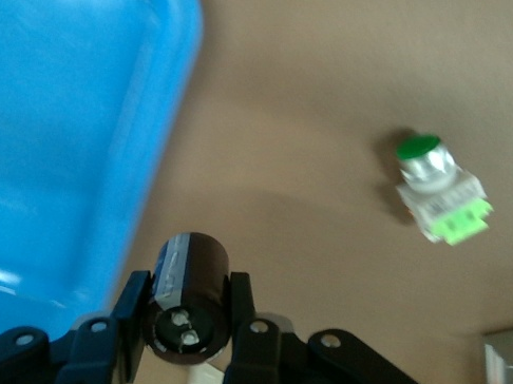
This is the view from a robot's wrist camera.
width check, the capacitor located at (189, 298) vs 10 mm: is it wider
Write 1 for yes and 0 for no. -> 1
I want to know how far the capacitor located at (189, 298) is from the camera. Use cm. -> 13.2 cm
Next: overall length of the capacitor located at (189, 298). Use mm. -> 47 mm
